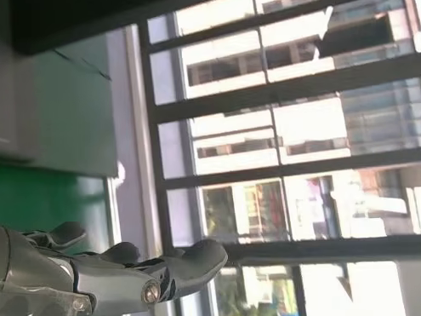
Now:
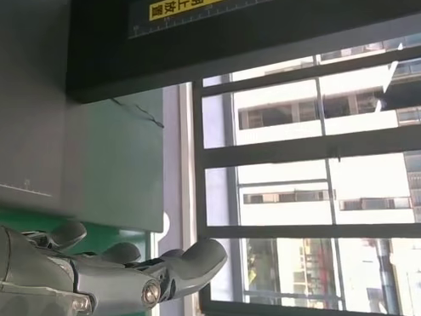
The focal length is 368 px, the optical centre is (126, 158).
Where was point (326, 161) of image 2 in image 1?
[270, 109]
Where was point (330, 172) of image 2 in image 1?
[274, 118]
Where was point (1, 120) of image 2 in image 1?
out of view
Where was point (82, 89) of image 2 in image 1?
[28, 42]
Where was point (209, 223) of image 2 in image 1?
[166, 176]
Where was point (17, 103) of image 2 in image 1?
out of view
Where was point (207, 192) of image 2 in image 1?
[162, 147]
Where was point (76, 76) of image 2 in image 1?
[21, 28]
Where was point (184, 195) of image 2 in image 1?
[143, 153]
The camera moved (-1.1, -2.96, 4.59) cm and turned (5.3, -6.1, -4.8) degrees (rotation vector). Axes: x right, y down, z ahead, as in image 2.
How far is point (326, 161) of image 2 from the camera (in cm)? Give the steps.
Match in image 1: (270, 109)
Lens distortion: small
Without the rotation = (270, 109) rotated by (-5.3, 6.1, 4.8) degrees = (319, 156)
Shift in x = 319 - 326 = -7 px, too small to triangulate
Depth ~ 209.8 cm
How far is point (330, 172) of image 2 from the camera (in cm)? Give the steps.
Match in image 1: (274, 118)
Lens distortion: small
Without the rotation = (274, 118) rotated by (-5.3, 6.1, 4.8) degrees = (323, 166)
Shift in x = 323 - 330 = -7 px, too small to triangulate
Depth ~ 208.4 cm
